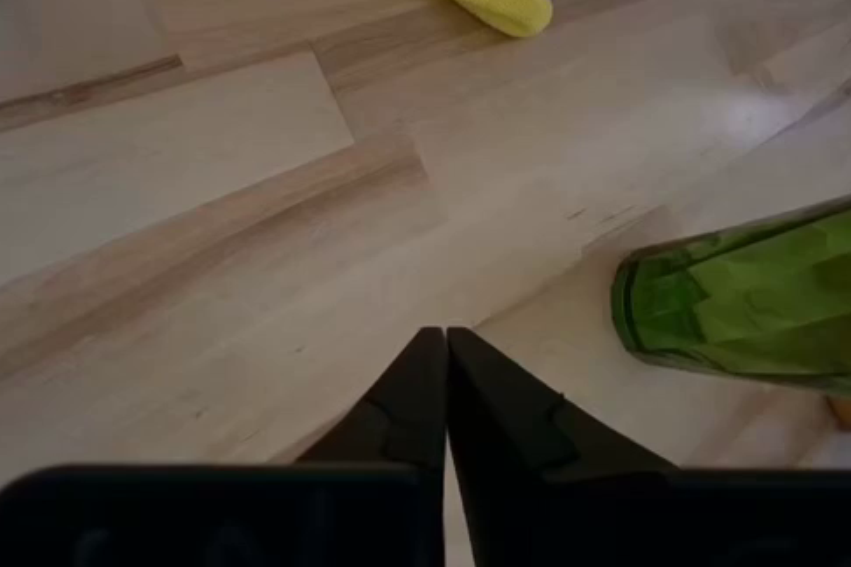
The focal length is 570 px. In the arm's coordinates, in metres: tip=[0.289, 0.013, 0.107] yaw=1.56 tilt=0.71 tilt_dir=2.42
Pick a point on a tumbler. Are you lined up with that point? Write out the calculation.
Tumbler: pixel (795, 296)
Spot straight below the gripper: (270, 358)
Offset right in the picture ≈ 0.167 m
Offset up in the picture ≈ 0.022 m
Picture right, in the arm's axes = (cos(yaw), sin(yaw)) = (cos(1.56), sin(1.56)) = (0.011, 1.000)
Picture up, in the arm's axes = (-sin(yaw), cos(yaw)) = (-1.000, 0.011)
Move = offset right × picture right + offset up × picture up = 0.167 × (0.011, 1.000) + 0.022 × (-1.000, 0.011) = (-0.020, 0.167) m
Target = tip + move = (0.289, 0.013) + (-0.020, 0.167) = (0.269, 0.180) m
Length of the move = √((-0.020)² + 0.167²) = 0.168 m
Lined up (within 0.02 m)? 0.168 ≥ 0.02, so no
